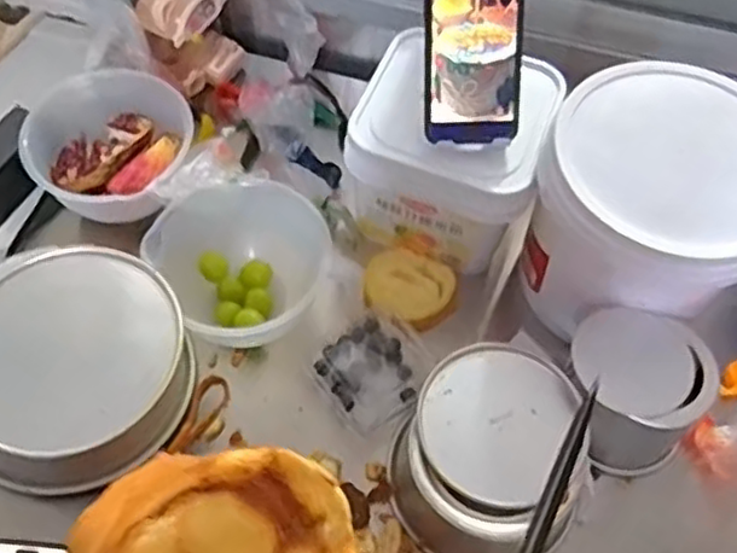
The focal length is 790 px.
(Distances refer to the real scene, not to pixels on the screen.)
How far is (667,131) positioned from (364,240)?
305 millimetres

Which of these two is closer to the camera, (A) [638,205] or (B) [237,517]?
(B) [237,517]

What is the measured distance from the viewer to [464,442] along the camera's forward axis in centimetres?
62.0

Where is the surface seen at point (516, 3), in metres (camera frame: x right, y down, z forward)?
(0.118, -0.218, 0.642)

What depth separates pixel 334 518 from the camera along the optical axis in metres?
0.399

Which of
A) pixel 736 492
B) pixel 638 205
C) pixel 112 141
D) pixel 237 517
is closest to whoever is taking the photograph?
pixel 237 517

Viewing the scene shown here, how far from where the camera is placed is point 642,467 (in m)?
0.678

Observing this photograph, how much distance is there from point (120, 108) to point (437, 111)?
333 mm

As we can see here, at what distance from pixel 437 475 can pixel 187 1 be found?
1.758 ft

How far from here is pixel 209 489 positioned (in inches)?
14.26

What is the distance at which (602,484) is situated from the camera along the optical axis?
0.676 meters

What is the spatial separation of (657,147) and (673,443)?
25.5cm

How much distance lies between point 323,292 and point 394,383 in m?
0.110

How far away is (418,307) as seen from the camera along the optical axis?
29.57 inches

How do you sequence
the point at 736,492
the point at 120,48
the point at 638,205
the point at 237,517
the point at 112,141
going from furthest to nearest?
the point at 120,48, the point at 112,141, the point at 736,492, the point at 638,205, the point at 237,517

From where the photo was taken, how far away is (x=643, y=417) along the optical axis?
1.995 ft

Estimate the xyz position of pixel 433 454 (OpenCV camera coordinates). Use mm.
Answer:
(50, 139, 612)

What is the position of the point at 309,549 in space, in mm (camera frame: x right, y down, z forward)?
(-30, 139, 396)

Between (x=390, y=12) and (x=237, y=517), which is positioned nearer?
(x=237, y=517)

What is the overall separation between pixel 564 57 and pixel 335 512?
2.107 feet

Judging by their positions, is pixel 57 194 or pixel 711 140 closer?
pixel 711 140

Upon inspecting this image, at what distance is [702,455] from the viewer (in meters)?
0.685

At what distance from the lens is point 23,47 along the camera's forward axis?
0.908 meters
